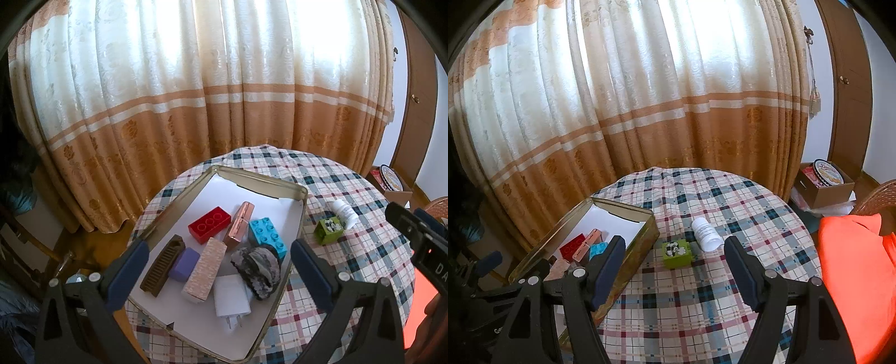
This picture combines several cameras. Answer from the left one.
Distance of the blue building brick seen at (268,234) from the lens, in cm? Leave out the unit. 21.7
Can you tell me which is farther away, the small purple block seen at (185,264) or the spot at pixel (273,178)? spot at pixel (273,178)
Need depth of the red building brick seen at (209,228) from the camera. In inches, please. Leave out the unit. 10.2
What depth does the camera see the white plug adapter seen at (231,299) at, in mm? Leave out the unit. 165
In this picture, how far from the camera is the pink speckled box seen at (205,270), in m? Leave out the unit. 0.178
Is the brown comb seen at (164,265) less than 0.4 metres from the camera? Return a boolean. true
